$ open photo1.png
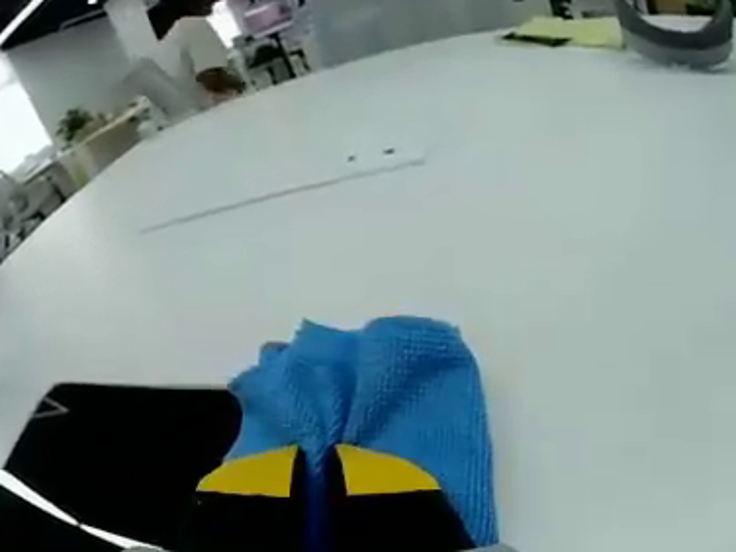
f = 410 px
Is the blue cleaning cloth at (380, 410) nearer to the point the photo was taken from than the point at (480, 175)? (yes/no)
Yes
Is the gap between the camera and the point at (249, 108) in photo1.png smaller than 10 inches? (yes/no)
No
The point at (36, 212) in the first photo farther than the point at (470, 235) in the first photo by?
103.3 inches
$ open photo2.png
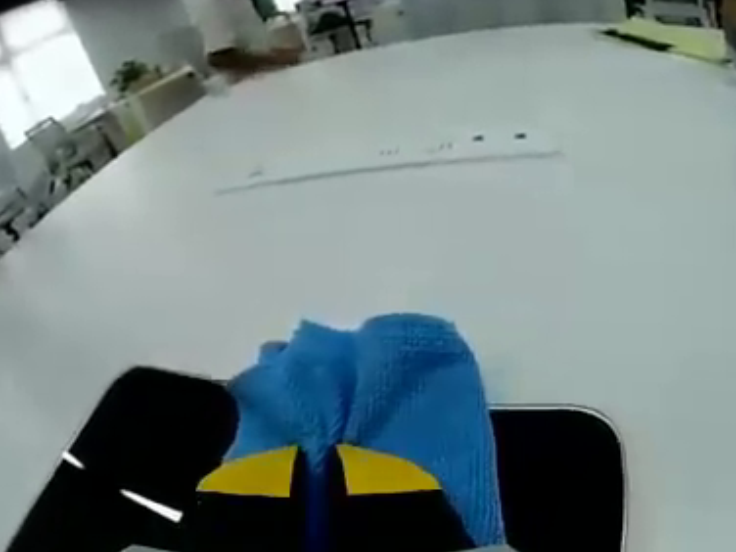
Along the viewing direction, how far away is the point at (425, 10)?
29.2 inches
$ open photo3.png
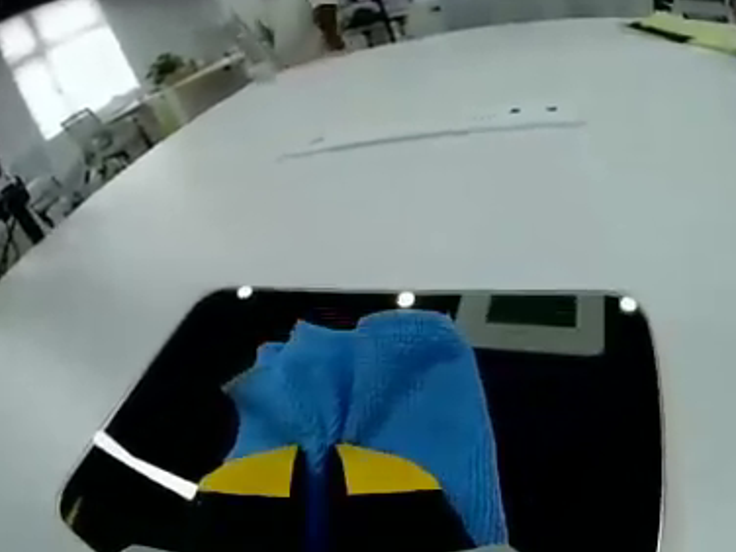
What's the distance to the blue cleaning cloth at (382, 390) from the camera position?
4.8 inches
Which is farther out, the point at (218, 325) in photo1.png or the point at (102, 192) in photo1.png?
The point at (102, 192) in photo1.png
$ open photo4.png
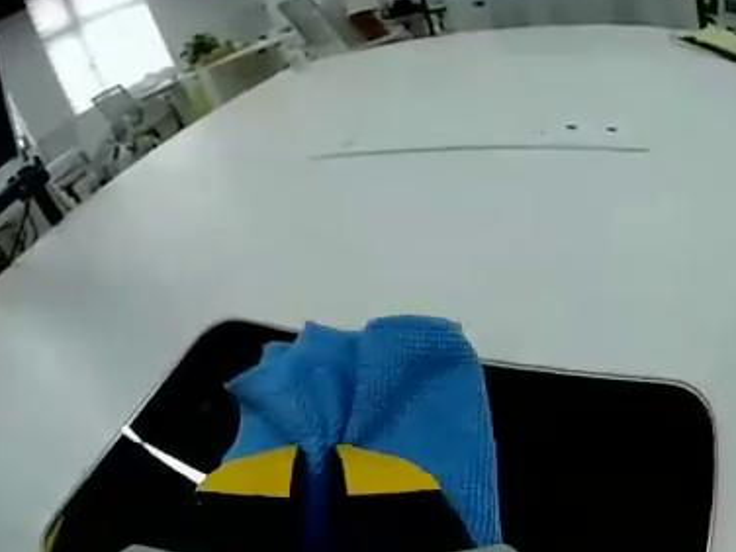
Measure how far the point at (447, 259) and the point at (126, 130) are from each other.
152.9 inches
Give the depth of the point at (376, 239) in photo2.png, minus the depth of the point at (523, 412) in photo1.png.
4.0 inches
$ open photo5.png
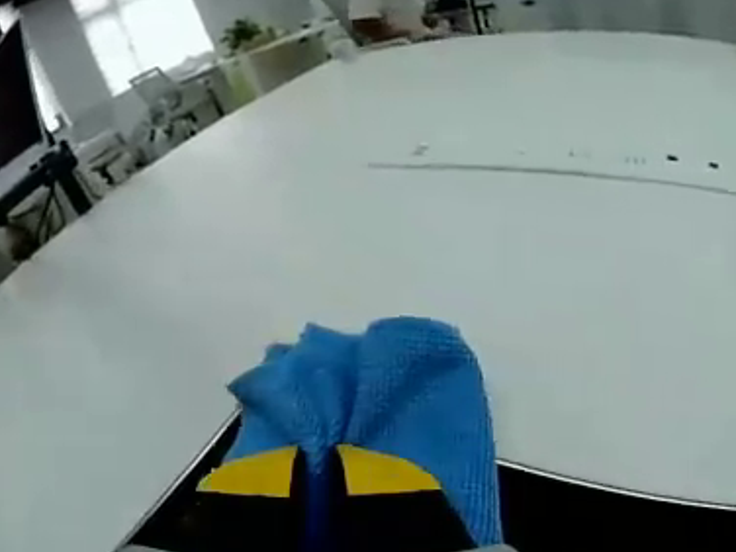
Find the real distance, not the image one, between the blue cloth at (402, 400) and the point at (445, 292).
3.0 inches
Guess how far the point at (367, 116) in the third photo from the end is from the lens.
16.6 inches
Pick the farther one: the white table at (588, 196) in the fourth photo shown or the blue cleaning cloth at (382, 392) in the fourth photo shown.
The white table
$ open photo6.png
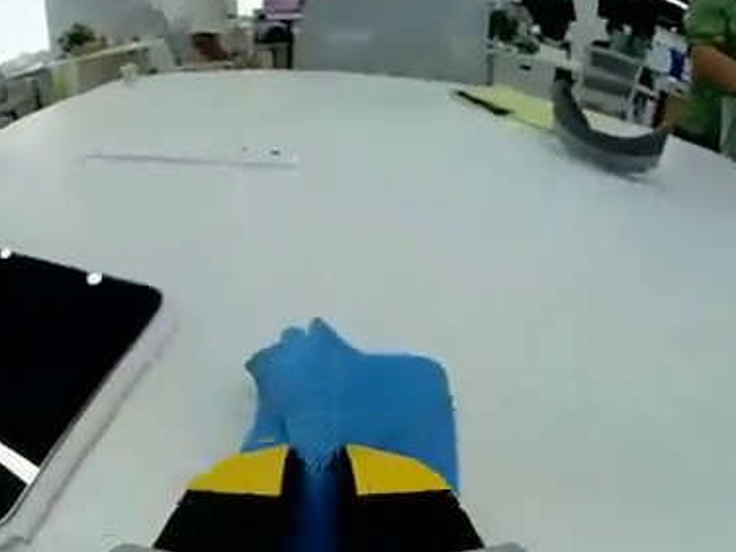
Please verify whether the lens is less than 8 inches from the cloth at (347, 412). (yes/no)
Yes
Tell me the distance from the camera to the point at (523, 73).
88.6 inches
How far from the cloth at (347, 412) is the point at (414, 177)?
10.5 inches
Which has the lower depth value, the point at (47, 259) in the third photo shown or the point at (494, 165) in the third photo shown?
The point at (494, 165) in the third photo shown
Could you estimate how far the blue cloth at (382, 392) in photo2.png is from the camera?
4.8 inches
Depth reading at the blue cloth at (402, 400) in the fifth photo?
4.9 inches
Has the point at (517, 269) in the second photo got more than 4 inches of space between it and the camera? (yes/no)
Yes
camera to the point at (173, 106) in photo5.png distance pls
127.2 inches
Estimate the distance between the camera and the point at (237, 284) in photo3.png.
9.5 inches
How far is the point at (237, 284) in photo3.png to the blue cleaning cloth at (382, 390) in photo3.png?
5.8 inches
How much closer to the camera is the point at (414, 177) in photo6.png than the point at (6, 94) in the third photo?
95.8 inches
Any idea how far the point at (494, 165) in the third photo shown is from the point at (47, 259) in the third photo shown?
20.6 inches
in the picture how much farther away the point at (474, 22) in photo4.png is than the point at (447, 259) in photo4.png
72.3 inches
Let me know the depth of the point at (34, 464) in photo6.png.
4.3 inches
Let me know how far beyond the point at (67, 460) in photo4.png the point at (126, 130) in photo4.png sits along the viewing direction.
116.8 inches
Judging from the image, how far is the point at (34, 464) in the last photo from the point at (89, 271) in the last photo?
5.7 inches
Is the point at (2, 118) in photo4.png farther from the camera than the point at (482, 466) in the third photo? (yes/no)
Yes
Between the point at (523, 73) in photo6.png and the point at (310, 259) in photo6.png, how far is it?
101.4 inches
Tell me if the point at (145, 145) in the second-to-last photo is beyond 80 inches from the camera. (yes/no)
Yes
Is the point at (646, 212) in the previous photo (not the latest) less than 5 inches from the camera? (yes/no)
No
